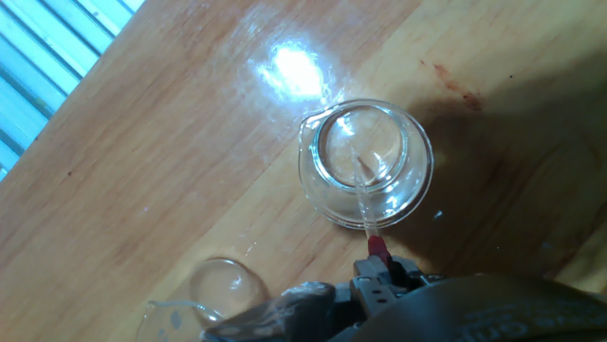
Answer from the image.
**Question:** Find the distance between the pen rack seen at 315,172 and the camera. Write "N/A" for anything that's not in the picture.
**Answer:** N/A

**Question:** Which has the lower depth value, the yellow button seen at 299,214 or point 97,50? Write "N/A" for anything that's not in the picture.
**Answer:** N/A

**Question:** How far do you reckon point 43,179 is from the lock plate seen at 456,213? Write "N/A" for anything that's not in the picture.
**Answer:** N/A

